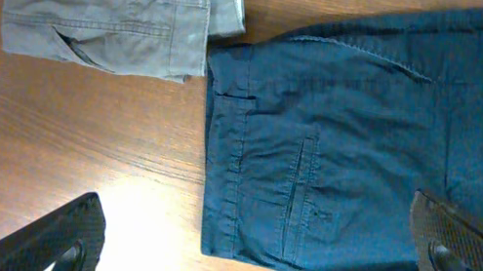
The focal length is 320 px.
**Question:** Does the part of the navy garment at 374,108 lie within pixel columns width / 2 to width?
**Answer:** yes

**Question:** When adding a border on one side to centre the grey garment at 116,6, which side gets the border, left or right?
**Answer:** left

**Question:** To move the grey garment at 116,6 toward the middle of the image, do I slide it right or left?
**Answer:** right

**Question:** A vertical line starts at the photo's centre and slides sideways. To cross the navy garment at 374,108 before reaching a side edge, which way should it slide, right or left?
**Answer:** right

